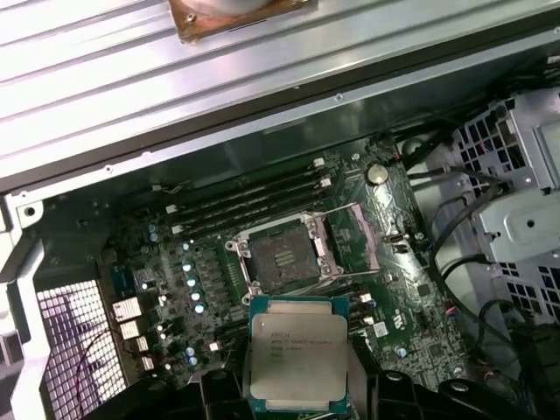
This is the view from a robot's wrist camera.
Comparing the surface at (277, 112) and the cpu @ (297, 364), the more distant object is the surface at (277, 112).
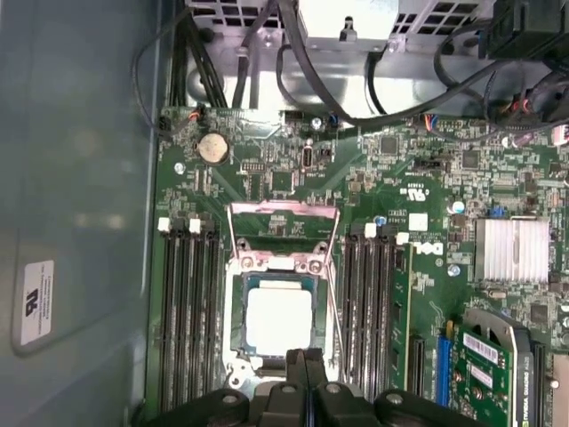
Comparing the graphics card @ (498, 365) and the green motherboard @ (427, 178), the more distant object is the green motherboard.
